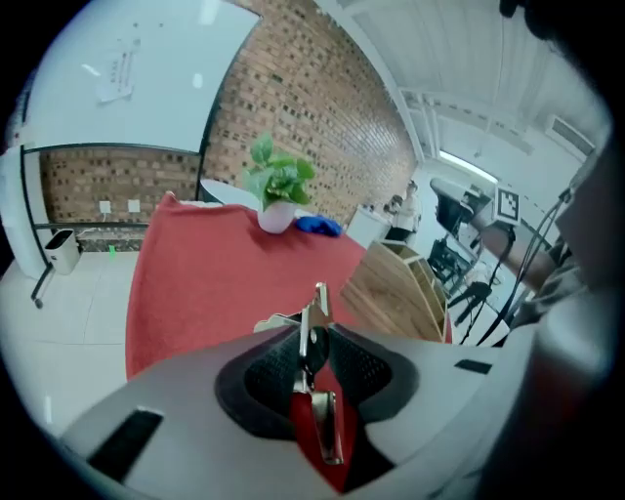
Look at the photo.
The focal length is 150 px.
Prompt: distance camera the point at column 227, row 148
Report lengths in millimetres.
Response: 952mm

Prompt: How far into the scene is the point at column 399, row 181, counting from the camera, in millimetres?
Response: 3117mm

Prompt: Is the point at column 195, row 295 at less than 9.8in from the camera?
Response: yep

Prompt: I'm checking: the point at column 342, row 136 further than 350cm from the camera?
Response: nope

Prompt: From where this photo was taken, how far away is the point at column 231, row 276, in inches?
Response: 8.2in

